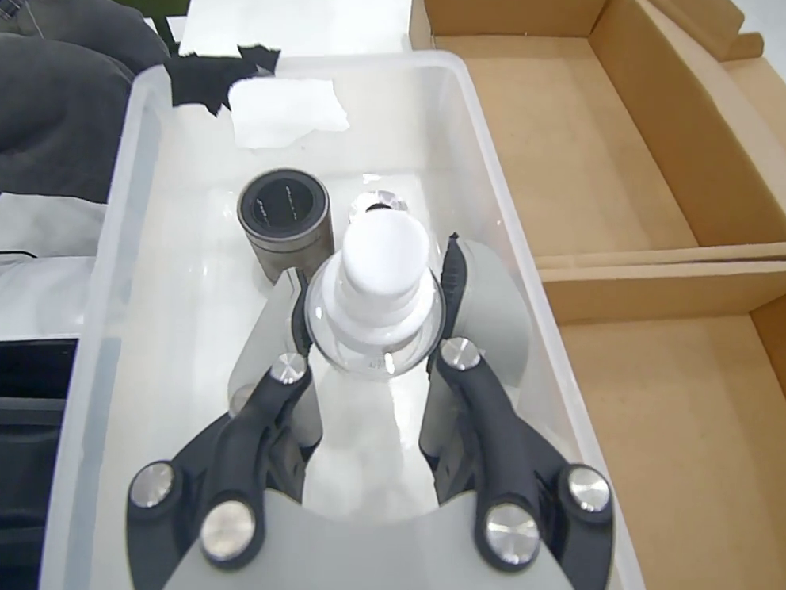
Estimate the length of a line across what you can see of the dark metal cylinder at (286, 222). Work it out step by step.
Real size ≈ 4.7 cm
Edge pixels: (243, 228), (330, 218)
Size in the image = √((330 - 243)² + (228 - 218)²) = 88 px
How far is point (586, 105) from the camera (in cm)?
36.7
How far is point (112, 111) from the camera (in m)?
0.462
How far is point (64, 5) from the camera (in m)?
0.476
